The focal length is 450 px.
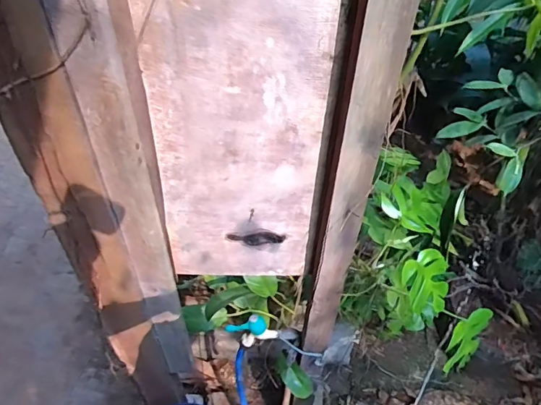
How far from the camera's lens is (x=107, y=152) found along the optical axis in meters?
0.619

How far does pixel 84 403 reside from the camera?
140.5 centimetres

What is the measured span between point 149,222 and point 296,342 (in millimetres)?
502

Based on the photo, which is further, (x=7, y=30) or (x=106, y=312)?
(x=106, y=312)

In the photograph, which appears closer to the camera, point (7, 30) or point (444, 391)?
point (7, 30)

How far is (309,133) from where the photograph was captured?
649 millimetres

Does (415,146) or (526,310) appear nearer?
(526,310)

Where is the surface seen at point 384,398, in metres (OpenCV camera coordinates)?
(0.375, 0.646, 1.491)

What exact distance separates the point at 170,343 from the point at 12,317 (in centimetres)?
83.6

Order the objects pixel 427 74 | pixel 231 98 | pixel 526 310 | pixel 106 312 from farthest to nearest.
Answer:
pixel 427 74, pixel 526 310, pixel 106 312, pixel 231 98

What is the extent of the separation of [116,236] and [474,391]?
1340mm

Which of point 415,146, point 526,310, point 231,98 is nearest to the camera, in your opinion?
point 231,98

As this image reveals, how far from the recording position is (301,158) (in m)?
0.687

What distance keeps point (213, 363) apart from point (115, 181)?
1015 millimetres

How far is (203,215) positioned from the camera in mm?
769

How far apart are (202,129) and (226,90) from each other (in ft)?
0.242

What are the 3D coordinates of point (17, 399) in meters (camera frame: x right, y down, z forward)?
(-0.786, 0.612, 1.408)

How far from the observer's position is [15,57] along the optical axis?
496mm

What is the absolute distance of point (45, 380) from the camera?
1463 millimetres

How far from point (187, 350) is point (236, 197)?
0.469m

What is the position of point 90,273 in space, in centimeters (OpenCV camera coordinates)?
(-31.3, 12.2, 78.6)

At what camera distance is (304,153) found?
26.71 inches

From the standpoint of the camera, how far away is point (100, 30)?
49.3 centimetres
